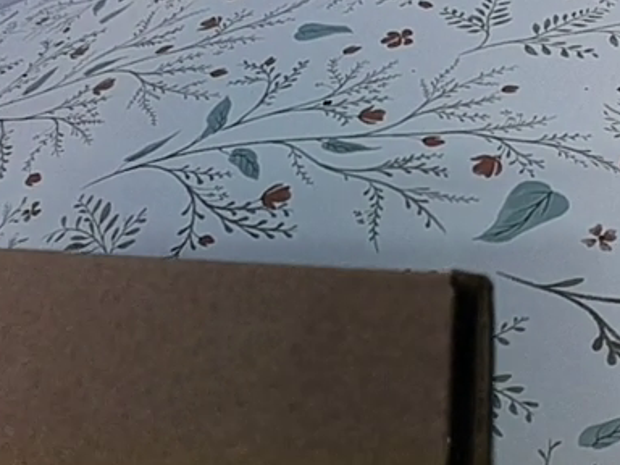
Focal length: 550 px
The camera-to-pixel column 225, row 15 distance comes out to 322 millimeters.
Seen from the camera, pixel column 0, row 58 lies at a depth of 405 millimeters.
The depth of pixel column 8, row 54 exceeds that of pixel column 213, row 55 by 116 millimeters.
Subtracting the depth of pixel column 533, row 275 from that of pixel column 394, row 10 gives 121 millimeters.
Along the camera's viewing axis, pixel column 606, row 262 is 150 millimeters out.
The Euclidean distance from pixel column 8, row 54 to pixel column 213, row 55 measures 241 millimeters.
